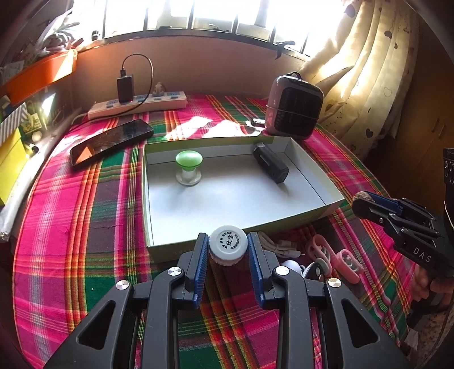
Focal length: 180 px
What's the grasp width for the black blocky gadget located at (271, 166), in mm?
29 mm

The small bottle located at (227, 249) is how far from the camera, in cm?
11.0 cm

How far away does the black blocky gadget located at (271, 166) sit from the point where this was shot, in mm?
239 mm

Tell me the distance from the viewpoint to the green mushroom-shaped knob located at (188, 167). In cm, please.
19.5 cm

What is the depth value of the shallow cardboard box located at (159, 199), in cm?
19.2 cm

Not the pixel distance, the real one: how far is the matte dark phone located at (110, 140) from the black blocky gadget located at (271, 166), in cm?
26.6 cm

